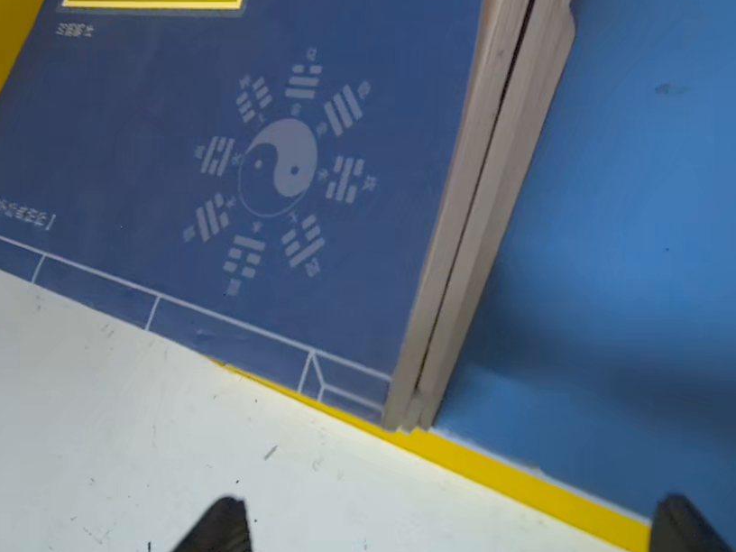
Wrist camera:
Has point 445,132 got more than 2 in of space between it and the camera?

yes

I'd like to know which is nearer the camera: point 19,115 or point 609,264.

point 609,264

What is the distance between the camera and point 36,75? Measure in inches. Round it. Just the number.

9

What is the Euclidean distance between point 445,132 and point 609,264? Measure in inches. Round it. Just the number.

2

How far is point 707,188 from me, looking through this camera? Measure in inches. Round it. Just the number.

6

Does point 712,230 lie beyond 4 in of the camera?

yes

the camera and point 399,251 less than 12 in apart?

yes

